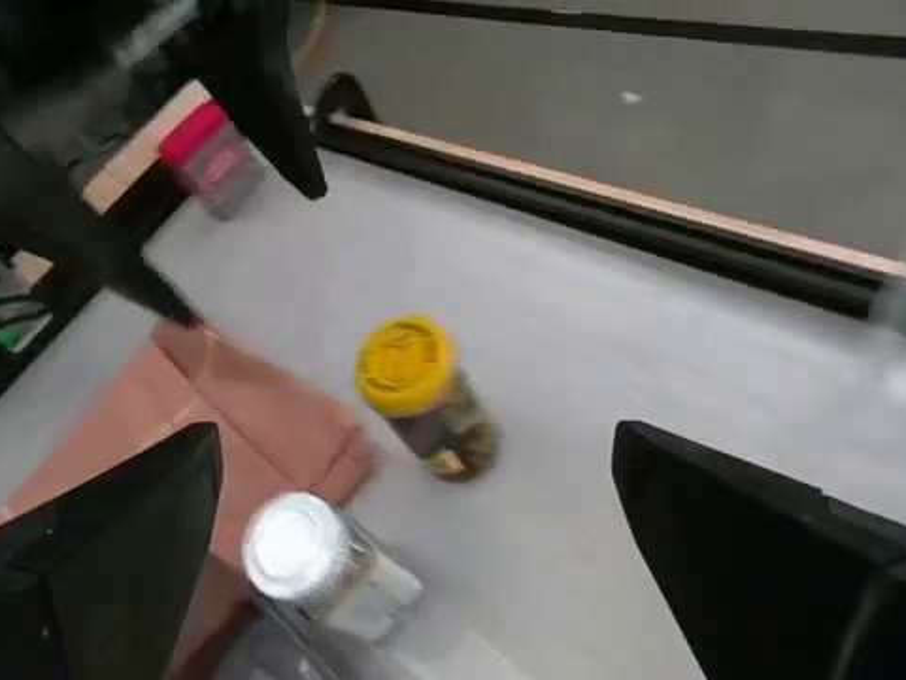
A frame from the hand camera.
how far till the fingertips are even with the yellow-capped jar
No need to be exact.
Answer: 6in
